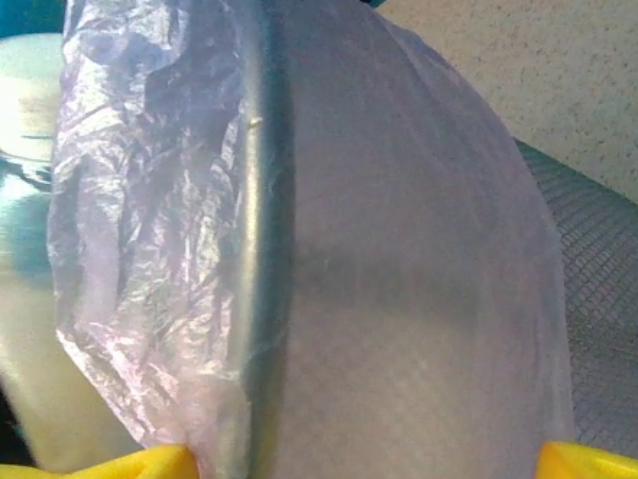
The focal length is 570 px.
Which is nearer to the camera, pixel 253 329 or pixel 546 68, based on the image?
pixel 253 329

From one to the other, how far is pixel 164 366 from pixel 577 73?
397mm

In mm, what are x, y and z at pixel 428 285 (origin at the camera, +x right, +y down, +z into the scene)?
(21, 9, 105)

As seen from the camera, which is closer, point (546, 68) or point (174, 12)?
point (174, 12)

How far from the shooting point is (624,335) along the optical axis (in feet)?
0.525

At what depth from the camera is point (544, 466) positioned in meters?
0.085

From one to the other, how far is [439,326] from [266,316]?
3.6 cm

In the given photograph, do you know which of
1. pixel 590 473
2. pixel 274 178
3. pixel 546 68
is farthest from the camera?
pixel 546 68

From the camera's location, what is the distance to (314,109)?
4.08 inches

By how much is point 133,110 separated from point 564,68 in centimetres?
38.5

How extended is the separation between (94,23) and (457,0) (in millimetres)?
516

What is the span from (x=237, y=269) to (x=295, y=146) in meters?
0.024

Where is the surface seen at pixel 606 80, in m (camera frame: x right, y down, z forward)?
(0.194, -0.108, 0.372)

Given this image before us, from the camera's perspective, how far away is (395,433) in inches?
3.75

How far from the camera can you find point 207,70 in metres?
0.102

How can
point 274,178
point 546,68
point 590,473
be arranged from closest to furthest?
point 590,473 < point 274,178 < point 546,68

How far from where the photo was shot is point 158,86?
0.341ft

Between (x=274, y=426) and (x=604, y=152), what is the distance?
13.74 inches

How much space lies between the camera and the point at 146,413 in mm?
92

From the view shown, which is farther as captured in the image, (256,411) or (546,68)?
(546,68)

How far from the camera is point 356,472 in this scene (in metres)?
0.091

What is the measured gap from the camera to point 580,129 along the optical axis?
1.257 feet

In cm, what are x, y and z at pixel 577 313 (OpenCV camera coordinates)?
(7.2, 2.1, 15.2)
